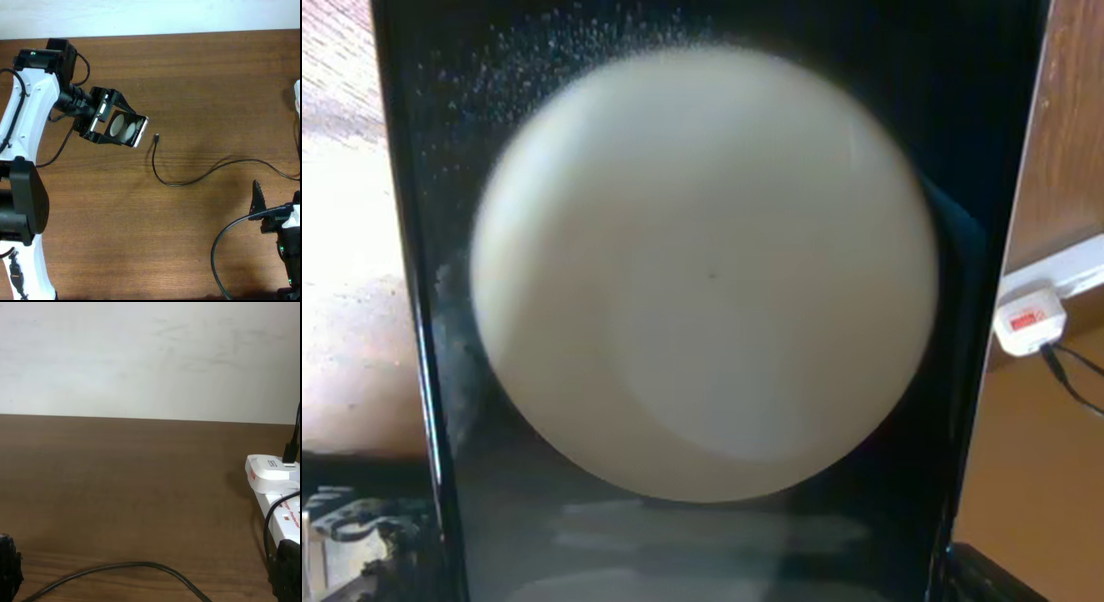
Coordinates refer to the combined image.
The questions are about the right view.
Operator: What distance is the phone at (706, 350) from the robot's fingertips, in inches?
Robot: Approx. 1.5 in.
